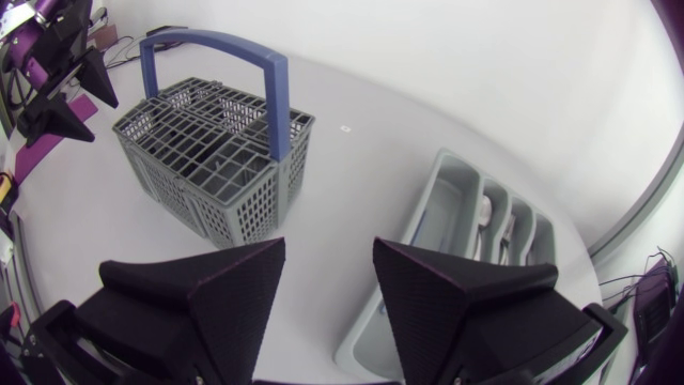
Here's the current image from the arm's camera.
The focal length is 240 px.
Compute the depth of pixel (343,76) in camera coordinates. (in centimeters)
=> Roughly 64.9 cm
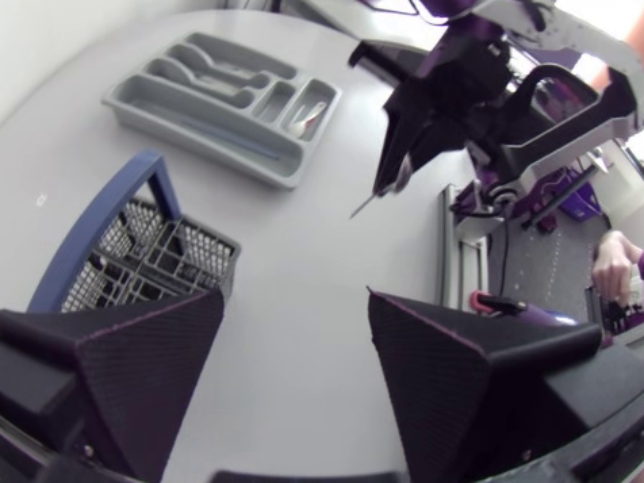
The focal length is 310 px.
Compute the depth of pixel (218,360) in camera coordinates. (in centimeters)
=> Roughly 31.7 cm
